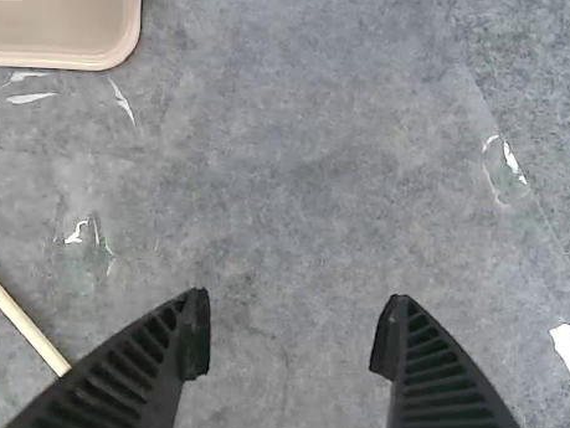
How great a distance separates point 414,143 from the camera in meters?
0.241

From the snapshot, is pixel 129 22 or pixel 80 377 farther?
pixel 129 22

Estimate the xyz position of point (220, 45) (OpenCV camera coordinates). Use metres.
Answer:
(-0.027, -0.072, 0.237)

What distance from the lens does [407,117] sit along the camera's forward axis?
24.2 centimetres

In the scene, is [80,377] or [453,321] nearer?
[80,377]

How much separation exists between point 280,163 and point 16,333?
126mm

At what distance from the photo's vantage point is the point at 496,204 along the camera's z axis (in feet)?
0.793

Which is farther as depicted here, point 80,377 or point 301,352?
point 301,352

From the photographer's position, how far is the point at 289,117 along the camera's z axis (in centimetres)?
23.7

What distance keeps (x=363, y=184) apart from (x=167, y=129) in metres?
0.085

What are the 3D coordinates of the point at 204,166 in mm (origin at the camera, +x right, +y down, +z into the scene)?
(-34, -20, 231)

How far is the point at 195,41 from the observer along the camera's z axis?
0.236 metres

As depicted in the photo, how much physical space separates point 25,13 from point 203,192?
3.60 inches

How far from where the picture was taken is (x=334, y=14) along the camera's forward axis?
24.3 cm

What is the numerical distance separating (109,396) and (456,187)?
0.604 ft

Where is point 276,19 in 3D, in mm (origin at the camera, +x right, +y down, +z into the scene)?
(-4, -83, 240)

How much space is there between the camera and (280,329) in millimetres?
228

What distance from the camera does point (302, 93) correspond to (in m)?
0.238

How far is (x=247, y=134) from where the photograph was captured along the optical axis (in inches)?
9.22

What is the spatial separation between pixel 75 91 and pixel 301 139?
9.6 centimetres

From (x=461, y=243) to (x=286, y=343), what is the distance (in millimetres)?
84
